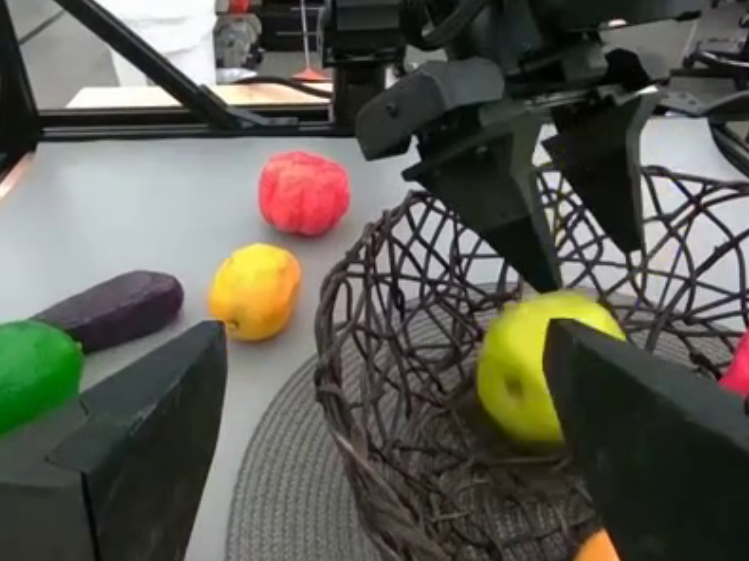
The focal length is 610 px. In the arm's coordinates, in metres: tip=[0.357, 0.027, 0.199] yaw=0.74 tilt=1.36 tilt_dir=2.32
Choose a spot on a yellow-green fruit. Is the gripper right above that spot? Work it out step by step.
Yellow-green fruit: at (514, 393)
Where the gripper would land: below the picture
Offset right in the picture ≈ 0.074 m
Offset up in the picture ≈ 0.123 m
Picture right, in the arm's axes = (cos(yaw), sin(yaw)) = (cos(0.74), sin(0.74)) = (0.738, 0.674)
Picture up, in the arm's axes = (-sin(yaw), cos(yaw)) = (-0.674, 0.738)
Move = offset right × picture right + offset up × picture up = 0.074 × (0.738, 0.674) + 0.123 × (-0.674, 0.738) = (-0.028, 0.141) m
Target = tip + move = (0.357, 0.027) + (-0.028, 0.141) = (0.329, 0.168) m
Length of the move = √((-0.028)² + 0.141²) = 0.144 m
Lined up (within 0.02 m)? 0.144 ≥ 0.02, so no
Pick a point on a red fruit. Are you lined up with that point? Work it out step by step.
Red fruit: at (304, 179)
Where the gripper would land: below the picture
Offset right in the picture ≈ -0.033 m
Offset up in the picture ≈ 0.344 m
Picture right, in the arm's axes = (cos(yaw), sin(yaw)) = (cos(0.74), sin(0.74)) = (0.738, 0.674)
Picture up, in the arm's axes = (-sin(yaw), cos(yaw)) = (-0.674, 0.738)
Move = offset right × picture right + offset up × picture up = -0.033 × (0.738, 0.674) + 0.344 × (-0.674, 0.738) = (-0.256, 0.232) m
Target = tip + move = (0.357, 0.027) + (-0.256, 0.232) = (0.101, 0.259) m
Length of the move = √((-0.256)² + 0.232²) = 0.345 m
Lined up (within 0.02 m)? 0.345 ≥ 0.02, so no
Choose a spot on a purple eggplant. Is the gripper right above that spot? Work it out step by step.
Purple eggplant: at (126, 307)
Where the gripper would land: below the picture
Offset right in the picture ≈ -0.144 m
Offset up in the picture ≈ 0.222 m
Picture right, in the arm's axes = (cos(yaw), sin(yaw)) = (cos(0.74), sin(0.74)) = (0.738, 0.674)
Picture up, in the arm's axes = (-sin(yaw), cos(yaw)) = (-0.674, 0.738)
Move = offset right × picture right + offset up × picture up = -0.144 × (0.738, 0.674) + 0.222 × (-0.674, 0.738) = (-0.256, 0.067) m
Target = tip + move = (0.357, 0.027) + (-0.256, 0.067) = (0.101, 0.094) m
Length of the move = √((-0.256)² + 0.067²) = 0.265 m
Lined up (within 0.02 m)? 0.265 ≥ 0.02, so no
